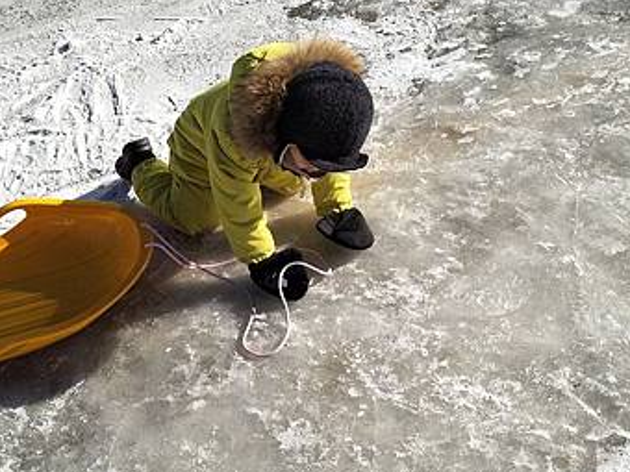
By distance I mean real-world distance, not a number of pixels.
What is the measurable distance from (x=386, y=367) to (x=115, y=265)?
80 centimetres

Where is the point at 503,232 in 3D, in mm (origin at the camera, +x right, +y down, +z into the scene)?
(503, -10, 2382)

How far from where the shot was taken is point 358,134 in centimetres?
187

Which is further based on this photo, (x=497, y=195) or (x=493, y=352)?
(x=497, y=195)

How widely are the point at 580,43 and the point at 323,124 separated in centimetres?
152

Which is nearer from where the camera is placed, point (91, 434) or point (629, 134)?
point (91, 434)

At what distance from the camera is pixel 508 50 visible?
302 cm

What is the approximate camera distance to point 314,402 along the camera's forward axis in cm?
203

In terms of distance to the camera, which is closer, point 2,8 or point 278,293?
point 278,293

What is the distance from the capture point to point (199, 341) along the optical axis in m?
2.20

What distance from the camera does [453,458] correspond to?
190cm

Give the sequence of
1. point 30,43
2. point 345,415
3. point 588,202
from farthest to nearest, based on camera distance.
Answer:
1. point 30,43
2. point 588,202
3. point 345,415

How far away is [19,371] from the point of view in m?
2.16

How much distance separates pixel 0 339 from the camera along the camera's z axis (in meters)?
2.23

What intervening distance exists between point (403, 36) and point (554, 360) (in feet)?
4.89

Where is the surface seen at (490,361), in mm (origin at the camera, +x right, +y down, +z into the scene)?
(407, 293, 2075)

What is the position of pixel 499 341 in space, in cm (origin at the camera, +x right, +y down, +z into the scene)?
(44, 25, 212)

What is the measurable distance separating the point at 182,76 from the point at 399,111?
794 millimetres

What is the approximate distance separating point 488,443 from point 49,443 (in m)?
0.98

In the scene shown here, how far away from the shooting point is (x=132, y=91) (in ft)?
9.95

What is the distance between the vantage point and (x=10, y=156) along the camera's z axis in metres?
2.81

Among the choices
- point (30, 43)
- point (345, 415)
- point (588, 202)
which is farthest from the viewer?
point (30, 43)

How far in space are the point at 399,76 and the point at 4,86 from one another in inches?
54.8
